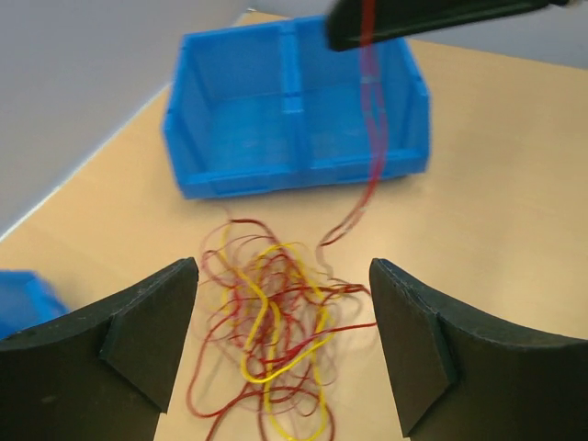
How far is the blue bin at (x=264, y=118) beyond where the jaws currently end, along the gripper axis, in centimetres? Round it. approximately 40 cm
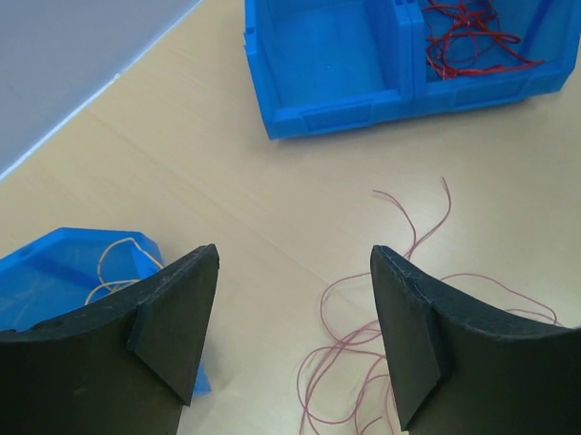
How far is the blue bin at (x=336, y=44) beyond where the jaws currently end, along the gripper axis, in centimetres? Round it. approximately 38 cm
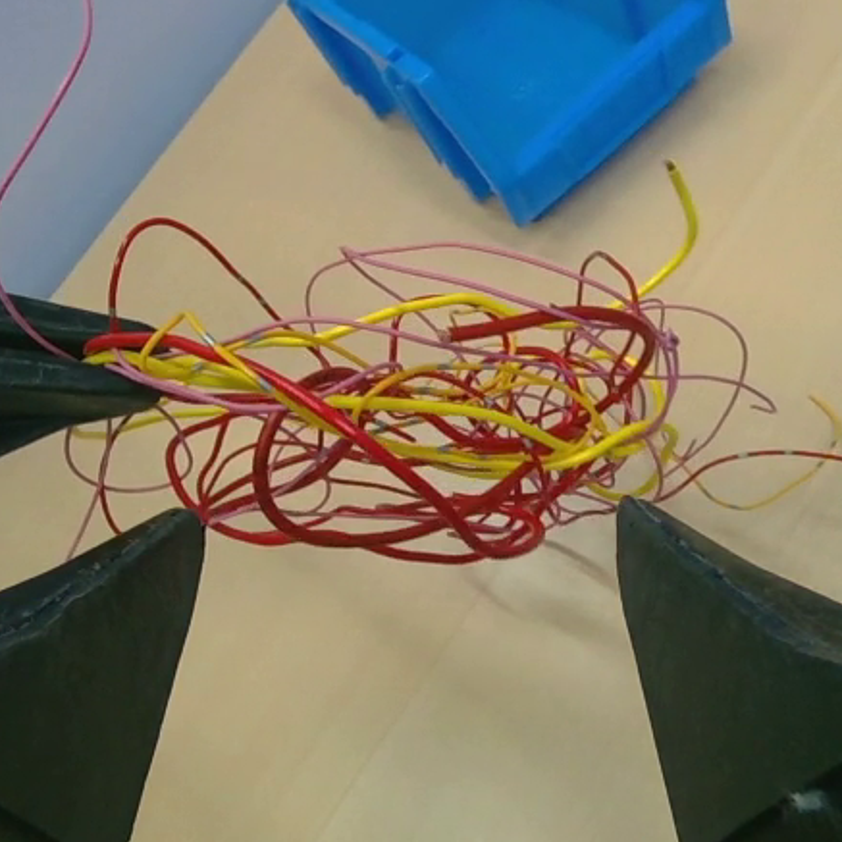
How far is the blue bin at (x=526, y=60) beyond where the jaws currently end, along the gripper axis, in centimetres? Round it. approximately 43 cm
